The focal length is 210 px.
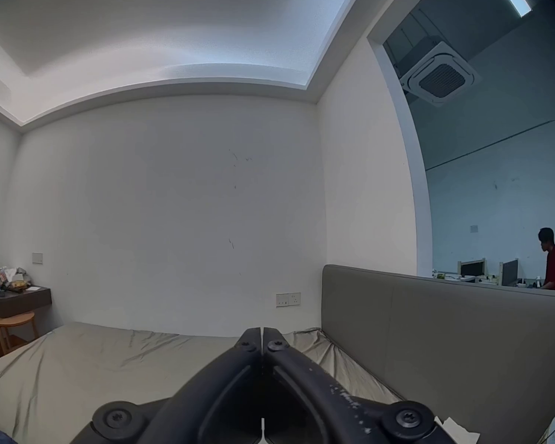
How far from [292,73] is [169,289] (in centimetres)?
198.6

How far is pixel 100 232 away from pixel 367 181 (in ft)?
5.838

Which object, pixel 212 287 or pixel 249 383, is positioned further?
pixel 212 287

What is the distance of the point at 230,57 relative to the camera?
1.418 m

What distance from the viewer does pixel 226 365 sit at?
65 millimetres

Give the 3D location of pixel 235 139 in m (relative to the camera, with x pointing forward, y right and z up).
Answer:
(1.473, -0.307, 0.621)

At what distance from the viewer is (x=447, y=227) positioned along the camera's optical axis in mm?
4075

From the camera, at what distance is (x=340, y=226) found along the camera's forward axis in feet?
4.371

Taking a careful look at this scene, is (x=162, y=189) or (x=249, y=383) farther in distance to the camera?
(x=162, y=189)

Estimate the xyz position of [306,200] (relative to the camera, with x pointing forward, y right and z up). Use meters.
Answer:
(1.529, 0.216, 0.161)

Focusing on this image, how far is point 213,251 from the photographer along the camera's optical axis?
1338mm

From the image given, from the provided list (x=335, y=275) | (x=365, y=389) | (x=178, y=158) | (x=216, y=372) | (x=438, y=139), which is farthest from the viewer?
(x=438, y=139)

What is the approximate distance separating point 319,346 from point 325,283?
428 mm

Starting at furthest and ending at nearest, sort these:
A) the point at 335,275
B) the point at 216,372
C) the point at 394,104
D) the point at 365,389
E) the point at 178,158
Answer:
the point at 178,158
the point at 335,275
the point at 394,104
the point at 365,389
the point at 216,372

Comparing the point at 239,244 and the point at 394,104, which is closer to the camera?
the point at 394,104

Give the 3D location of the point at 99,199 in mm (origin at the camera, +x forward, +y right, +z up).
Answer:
(1186, -1316, 196)

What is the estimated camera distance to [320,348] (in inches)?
43.29

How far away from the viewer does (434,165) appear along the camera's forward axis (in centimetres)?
436.3

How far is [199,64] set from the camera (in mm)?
1400

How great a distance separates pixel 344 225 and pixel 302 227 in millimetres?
321

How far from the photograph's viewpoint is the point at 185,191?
1347mm

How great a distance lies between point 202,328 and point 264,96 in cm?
185.1

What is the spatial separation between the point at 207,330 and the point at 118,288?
2.332 ft
